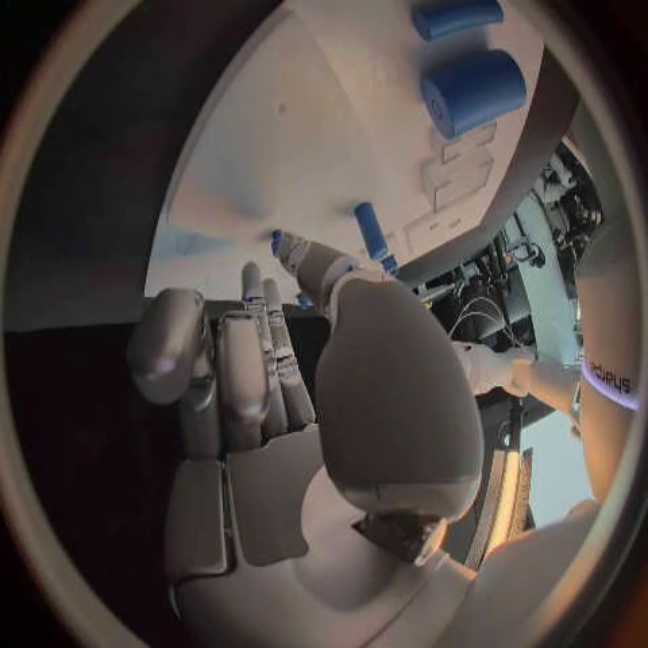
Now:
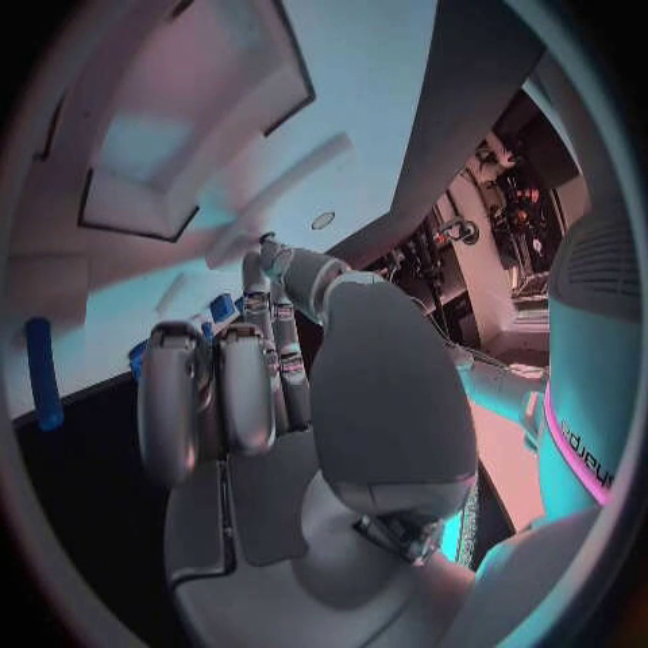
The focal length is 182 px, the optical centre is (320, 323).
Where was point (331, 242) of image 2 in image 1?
[445, 241]
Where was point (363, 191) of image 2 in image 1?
[472, 212]
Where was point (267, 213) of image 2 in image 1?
[442, 216]
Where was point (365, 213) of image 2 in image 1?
[467, 226]
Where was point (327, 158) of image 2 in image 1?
[468, 197]
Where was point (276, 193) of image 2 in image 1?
[449, 208]
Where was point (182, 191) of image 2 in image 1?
[447, 199]
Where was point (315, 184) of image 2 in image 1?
[460, 207]
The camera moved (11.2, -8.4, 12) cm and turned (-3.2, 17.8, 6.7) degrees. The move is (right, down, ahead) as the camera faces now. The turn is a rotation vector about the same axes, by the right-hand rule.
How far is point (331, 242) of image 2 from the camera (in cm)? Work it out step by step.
Same point in image 1: (445, 241)
Lens distortion: too large to triangulate
Depth ≈ 22.0 cm
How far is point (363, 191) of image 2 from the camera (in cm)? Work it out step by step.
Same point in image 1: (472, 212)
Lens distortion: too large to triangulate
Depth ≈ 14.3 cm
